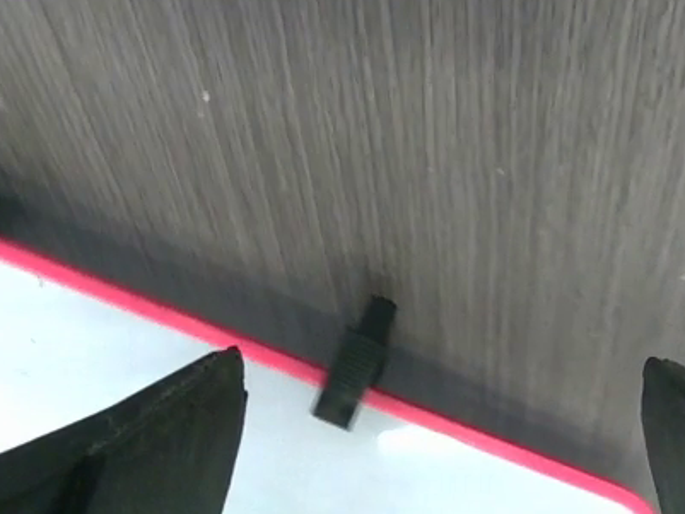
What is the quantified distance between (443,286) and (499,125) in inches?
2.47

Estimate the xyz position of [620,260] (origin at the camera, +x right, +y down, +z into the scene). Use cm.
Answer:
(7.8, 0.1, 19.7)

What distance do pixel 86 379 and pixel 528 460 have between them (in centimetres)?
14.7

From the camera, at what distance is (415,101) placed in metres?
0.187

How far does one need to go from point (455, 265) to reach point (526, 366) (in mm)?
49

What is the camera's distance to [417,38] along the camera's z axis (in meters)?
0.175

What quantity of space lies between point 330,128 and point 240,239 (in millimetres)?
60

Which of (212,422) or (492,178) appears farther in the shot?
(492,178)

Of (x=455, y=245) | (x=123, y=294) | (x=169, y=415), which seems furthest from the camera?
(x=123, y=294)

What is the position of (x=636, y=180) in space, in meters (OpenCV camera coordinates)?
(0.074, -0.020, 0.179)

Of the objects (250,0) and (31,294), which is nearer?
(250,0)

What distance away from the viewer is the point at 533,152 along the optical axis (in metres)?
0.184

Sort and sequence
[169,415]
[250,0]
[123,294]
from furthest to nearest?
[123,294] → [250,0] → [169,415]

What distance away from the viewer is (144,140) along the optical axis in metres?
0.230

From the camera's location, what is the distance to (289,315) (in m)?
0.265

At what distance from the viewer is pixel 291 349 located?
0.279 metres

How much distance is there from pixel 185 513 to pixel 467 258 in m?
0.124

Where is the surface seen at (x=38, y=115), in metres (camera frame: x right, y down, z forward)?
(-0.090, -0.042, 0.238)

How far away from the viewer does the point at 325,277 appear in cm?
24.5

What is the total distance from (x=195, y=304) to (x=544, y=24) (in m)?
0.168

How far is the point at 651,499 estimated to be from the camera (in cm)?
26.8

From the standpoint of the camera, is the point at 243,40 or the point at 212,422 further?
the point at 243,40

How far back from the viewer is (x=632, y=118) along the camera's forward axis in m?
0.168
